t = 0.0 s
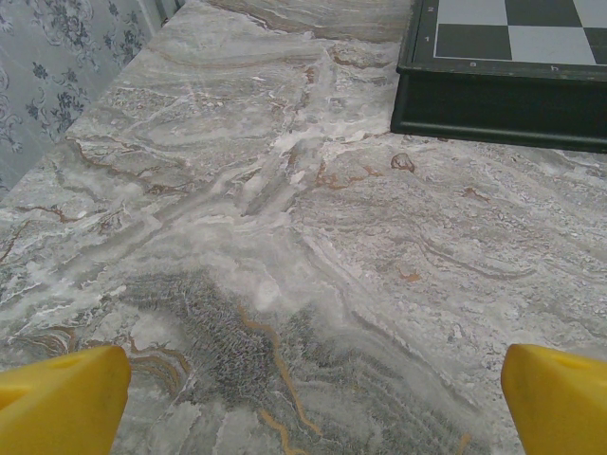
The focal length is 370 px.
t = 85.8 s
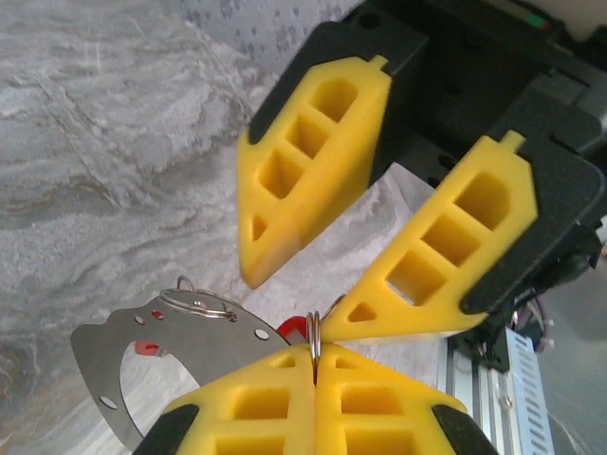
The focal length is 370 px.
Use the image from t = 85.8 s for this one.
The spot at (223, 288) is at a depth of thirty-one centimetres.
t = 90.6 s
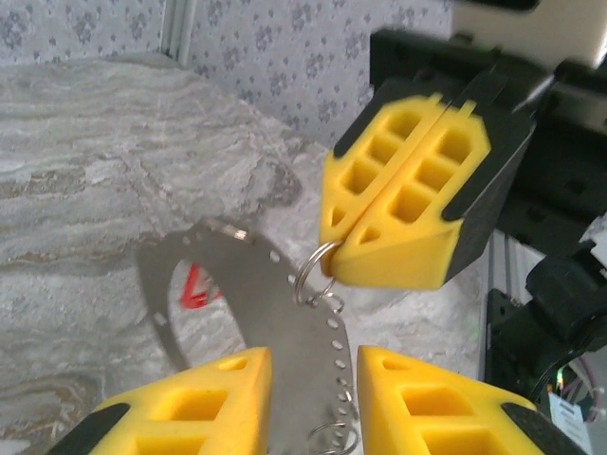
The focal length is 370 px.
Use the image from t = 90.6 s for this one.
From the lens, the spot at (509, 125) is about eleven centimetres away.
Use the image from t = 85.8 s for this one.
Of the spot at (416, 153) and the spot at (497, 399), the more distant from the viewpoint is the spot at (497, 399).
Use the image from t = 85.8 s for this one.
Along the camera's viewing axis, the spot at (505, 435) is thirty-three centimetres out.
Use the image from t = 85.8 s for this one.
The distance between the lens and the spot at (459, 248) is nine centimetres.
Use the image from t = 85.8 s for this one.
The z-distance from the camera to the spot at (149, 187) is thirty-four centimetres.
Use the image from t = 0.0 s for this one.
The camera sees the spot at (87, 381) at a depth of eight centimetres.
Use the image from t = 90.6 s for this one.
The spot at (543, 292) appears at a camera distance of thirty-eight centimetres.
